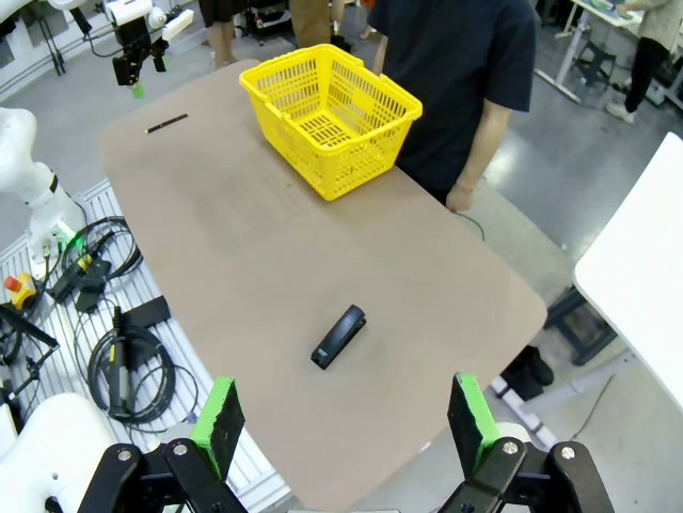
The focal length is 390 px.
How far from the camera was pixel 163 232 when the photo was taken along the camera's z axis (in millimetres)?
786

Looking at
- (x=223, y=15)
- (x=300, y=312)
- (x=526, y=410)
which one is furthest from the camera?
(x=223, y=15)

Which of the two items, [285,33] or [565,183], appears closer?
[565,183]

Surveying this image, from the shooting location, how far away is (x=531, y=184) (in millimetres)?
2173

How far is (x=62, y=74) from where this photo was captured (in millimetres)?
2825

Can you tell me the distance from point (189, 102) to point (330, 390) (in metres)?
0.921

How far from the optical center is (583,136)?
2.477 m

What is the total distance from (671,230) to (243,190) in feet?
4.025

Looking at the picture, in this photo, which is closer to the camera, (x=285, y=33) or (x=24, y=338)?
(x=24, y=338)

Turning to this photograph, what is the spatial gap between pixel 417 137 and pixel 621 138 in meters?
2.749

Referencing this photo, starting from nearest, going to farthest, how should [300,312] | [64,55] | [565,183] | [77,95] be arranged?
1. [300,312]
2. [565,183]
3. [77,95]
4. [64,55]

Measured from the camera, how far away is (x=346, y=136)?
939 millimetres

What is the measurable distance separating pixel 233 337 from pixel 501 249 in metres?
1.641

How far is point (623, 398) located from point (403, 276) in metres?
1.637

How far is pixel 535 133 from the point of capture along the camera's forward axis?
243.5 cm

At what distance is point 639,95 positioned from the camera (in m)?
2.363

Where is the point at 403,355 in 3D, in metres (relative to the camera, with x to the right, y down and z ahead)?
(0.109, 0.158, 0.665)

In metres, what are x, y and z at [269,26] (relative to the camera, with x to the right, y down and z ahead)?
(-0.614, -2.018, 2.804)

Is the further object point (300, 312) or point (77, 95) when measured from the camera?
point (77, 95)

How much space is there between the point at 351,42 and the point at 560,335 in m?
2.742

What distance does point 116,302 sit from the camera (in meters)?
0.854

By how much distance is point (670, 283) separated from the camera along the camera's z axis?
770mm

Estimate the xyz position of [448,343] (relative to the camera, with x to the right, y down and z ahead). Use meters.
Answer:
(0.193, 0.141, 0.677)
